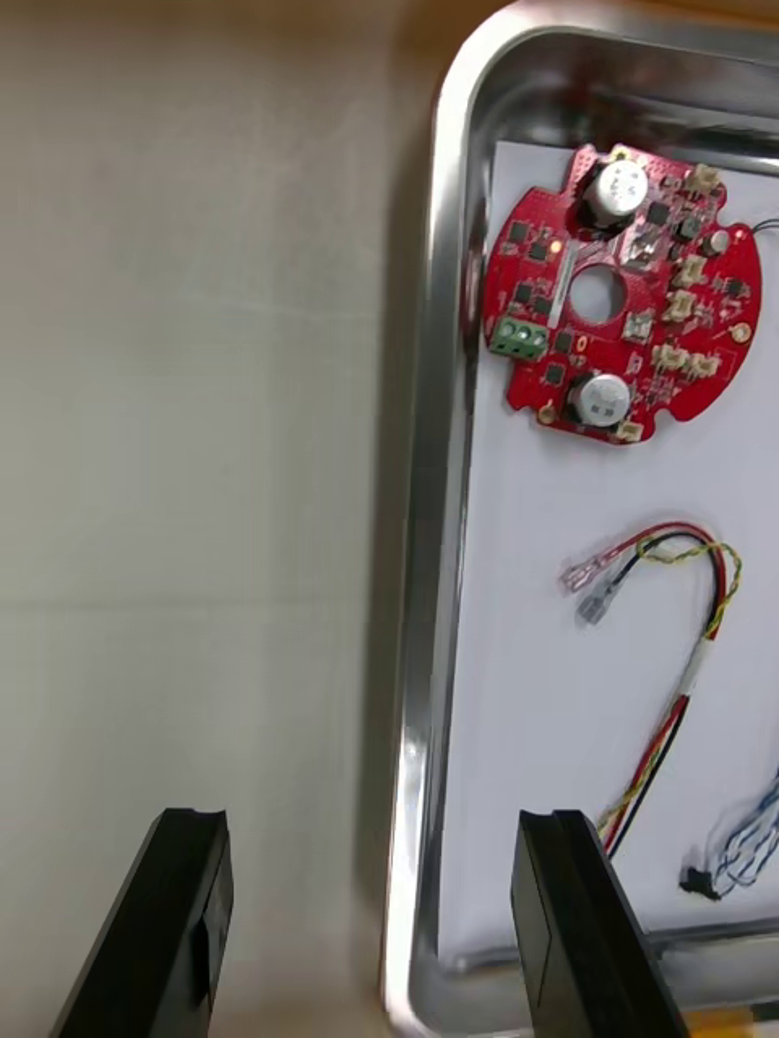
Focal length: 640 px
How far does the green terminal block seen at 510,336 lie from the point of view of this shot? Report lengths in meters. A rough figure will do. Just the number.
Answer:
0.21
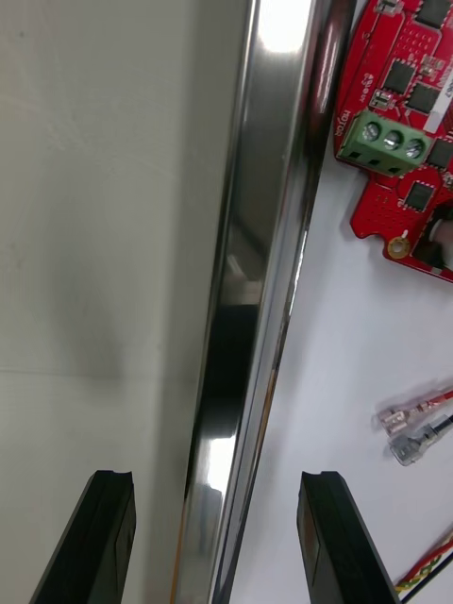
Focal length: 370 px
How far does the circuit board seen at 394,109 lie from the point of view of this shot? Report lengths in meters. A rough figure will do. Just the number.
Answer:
0.09
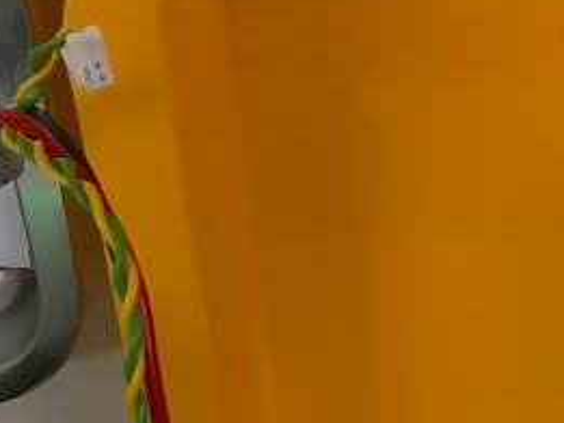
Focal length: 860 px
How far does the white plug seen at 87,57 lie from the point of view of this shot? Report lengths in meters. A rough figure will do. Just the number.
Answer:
0.14
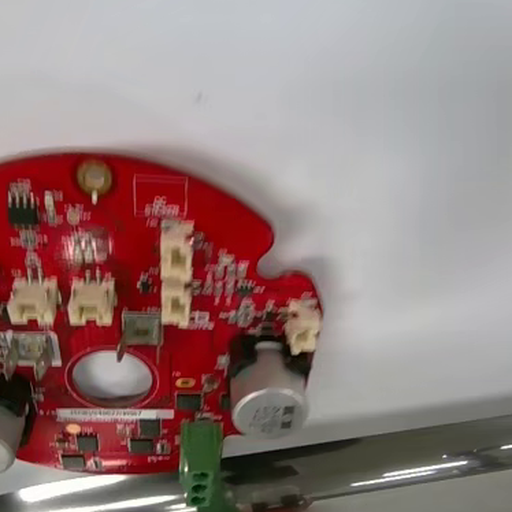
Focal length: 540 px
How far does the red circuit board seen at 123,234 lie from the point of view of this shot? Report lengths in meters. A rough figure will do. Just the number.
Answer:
0.10
